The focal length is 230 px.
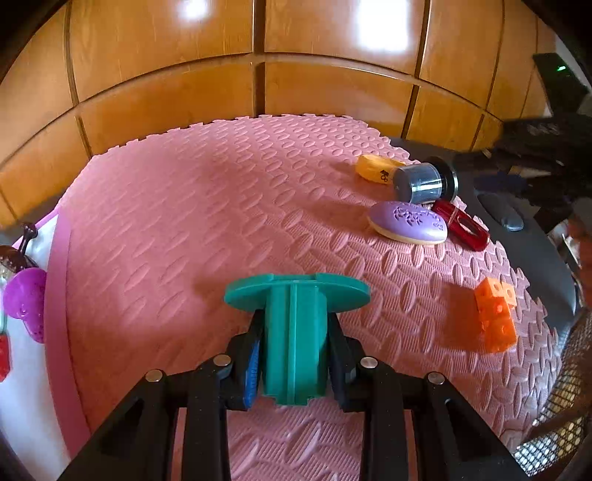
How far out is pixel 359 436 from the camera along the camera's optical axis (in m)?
0.09

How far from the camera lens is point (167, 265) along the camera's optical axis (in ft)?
0.49

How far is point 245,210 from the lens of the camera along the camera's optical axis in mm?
192

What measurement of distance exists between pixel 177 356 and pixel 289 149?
0.27 m

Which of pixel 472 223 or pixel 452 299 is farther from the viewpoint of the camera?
pixel 472 223

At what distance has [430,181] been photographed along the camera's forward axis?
0.18m

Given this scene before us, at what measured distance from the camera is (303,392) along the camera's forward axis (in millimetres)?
79

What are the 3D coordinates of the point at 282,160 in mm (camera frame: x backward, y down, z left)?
(-256, -117, 14)

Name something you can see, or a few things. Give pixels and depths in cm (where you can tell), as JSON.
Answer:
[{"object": "pink foam mat", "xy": [185, 222], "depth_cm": 17.9}, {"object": "orange block", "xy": [495, 318]}, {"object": "black cap", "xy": [449, 179], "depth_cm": 18.3}]

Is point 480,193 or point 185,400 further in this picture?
point 480,193

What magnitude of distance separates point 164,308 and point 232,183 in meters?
0.14

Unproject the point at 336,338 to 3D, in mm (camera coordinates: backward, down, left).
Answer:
(-90, 34, -17)

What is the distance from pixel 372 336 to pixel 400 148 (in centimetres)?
34.4

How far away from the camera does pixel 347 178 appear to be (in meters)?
0.24

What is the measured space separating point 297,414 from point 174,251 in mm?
140

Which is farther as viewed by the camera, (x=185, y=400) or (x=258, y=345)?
(x=258, y=345)

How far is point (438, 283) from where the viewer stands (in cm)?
15.3

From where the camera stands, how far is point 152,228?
0.563 ft
